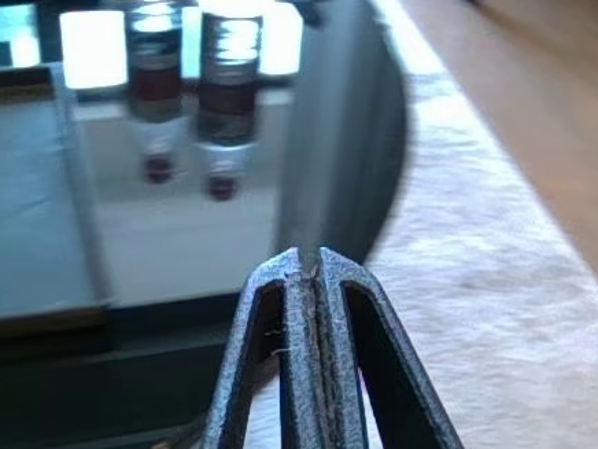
<question>If you measured from the camera, would the point at <587, 321> or the point at <557, 85> be closer?</question>
<answer>point at <587, 321></answer>
<question>If you measured from the camera, would the point at <39, 168> or the point at <416, 223> be closer?</question>
<answer>point at <39, 168></answer>
<question>If you measured from the camera, would the point at <578, 43> or the point at <590, 311> be closer?</question>
<answer>point at <590, 311></answer>
<question>What's the spatial distance between the point at <39, 240> and the point at <39, 168> in feet? Digits only.</question>
<answer>0.2</answer>
<question>What distance is the point at <39, 240> from the camera at in feet? Digits only.</question>
<answer>1.6</answer>
<question>dist the point at <416, 223> to the point at <557, 85> in feet? Digits only.</question>
<answer>1.6</answer>
